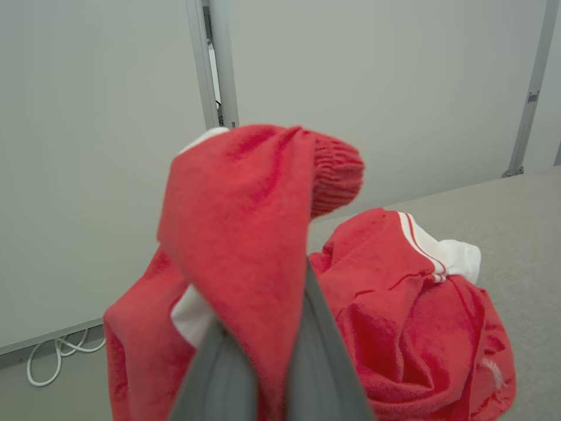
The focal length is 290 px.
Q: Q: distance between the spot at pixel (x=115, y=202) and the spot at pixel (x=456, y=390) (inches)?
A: 26.1 inches
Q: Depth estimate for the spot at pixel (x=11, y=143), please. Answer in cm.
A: 50.6 centimetres
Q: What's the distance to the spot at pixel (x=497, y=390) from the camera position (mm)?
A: 196 millimetres
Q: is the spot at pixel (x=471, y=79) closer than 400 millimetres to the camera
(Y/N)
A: N
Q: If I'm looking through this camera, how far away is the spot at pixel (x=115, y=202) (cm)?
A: 62.0 centimetres
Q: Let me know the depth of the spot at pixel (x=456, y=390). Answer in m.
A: 0.170 metres
